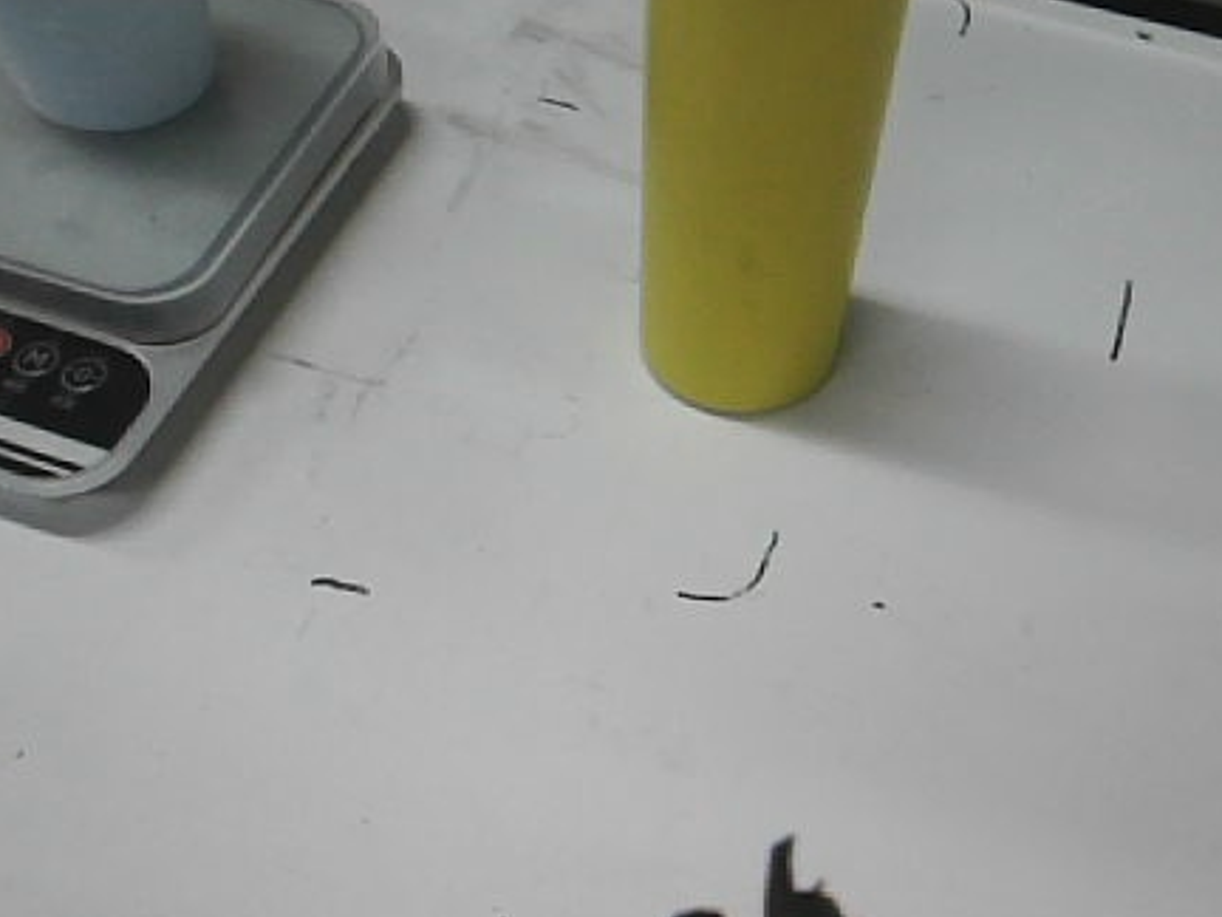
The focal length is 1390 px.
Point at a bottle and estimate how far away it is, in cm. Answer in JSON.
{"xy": [770, 77], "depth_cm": 32.3}
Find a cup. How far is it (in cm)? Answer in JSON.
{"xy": [108, 58], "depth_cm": 38.5}
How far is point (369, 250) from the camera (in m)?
0.448
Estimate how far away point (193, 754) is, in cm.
35.0
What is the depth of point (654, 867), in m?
0.344
